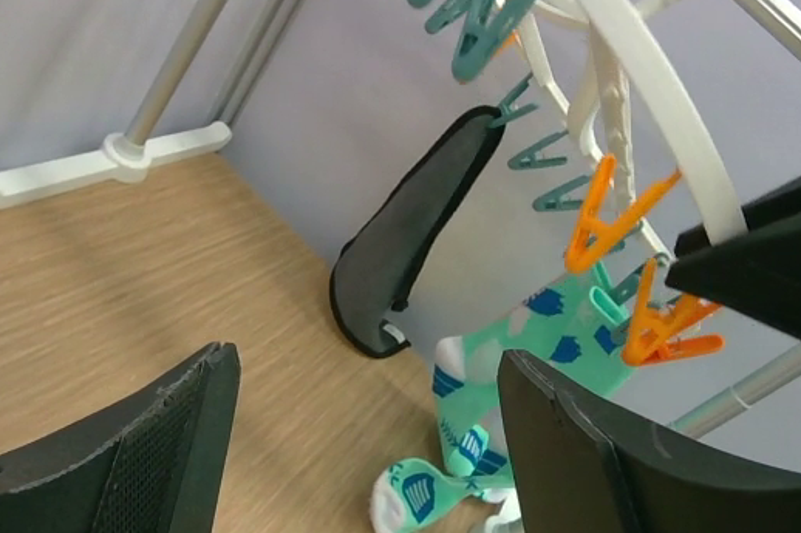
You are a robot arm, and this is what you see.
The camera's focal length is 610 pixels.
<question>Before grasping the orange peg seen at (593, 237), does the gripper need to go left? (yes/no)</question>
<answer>No</answer>
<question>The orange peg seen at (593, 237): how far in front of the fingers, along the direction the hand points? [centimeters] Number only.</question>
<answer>13.4</answer>
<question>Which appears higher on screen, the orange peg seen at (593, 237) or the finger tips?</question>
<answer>The orange peg seen at (593, 237)</answer>
